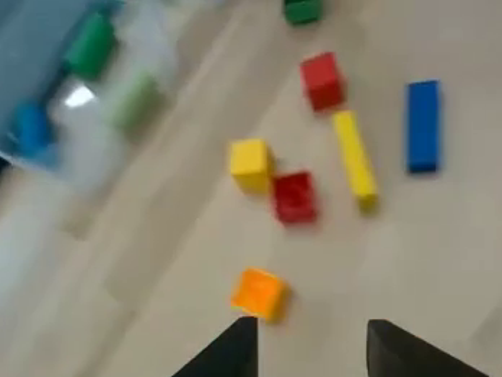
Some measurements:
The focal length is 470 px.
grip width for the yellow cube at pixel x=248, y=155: 3.3 cm
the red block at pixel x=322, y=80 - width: 2.9 cm
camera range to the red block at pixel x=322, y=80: 37.0 cm
